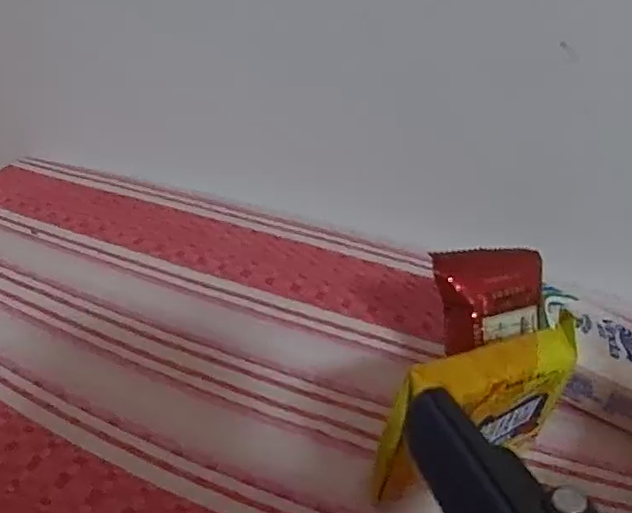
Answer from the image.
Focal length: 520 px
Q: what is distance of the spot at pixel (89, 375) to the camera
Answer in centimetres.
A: 19.5 centimetres.
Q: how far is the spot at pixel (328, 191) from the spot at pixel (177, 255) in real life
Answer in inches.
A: 3.8 inches.
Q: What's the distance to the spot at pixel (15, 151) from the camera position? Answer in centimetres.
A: 35.4 centimetres.
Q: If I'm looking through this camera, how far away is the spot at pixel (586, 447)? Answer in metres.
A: 0.198 metres.
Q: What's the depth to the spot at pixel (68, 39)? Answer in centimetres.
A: 29.4 centimetres.
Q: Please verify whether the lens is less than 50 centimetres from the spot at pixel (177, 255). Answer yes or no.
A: Yes.
